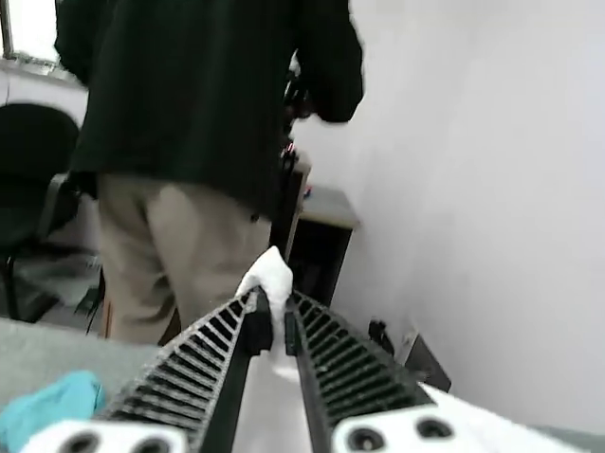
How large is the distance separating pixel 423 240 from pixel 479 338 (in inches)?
19.67

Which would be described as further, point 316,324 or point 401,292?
point 401,292

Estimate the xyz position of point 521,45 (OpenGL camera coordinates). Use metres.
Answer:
(0.640, 0.529, -1.277)

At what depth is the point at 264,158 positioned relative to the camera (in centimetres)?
73.1

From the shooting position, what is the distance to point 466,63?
1.58 meters

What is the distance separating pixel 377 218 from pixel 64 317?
4.593ft

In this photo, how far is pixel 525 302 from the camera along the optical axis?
1.10 meters

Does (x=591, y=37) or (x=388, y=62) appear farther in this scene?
(x=388, y=62)

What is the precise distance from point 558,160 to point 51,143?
6.269ft

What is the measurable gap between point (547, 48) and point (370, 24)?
28.21 inches

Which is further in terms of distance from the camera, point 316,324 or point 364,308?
point 364,308

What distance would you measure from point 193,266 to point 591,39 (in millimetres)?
1041

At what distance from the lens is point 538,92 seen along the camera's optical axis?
1178 mm

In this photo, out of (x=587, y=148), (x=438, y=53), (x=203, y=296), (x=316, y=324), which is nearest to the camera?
(x=316, y=324)

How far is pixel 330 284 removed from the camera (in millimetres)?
1736

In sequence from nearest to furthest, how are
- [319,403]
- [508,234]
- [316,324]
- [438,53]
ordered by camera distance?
[319,403], [316,324], [508,234], [438,53]

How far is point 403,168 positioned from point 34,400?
1.52m

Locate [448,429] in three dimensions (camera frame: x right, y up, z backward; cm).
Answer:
(2.4, -3.4, -7.4)

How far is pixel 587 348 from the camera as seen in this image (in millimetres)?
907

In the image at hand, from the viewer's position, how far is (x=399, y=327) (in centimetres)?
181.3

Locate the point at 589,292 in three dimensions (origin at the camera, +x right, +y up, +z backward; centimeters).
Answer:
(60.1, -13.8, -92.4)

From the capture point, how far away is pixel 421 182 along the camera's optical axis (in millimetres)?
1736

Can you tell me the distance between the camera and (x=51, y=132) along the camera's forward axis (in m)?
1.87
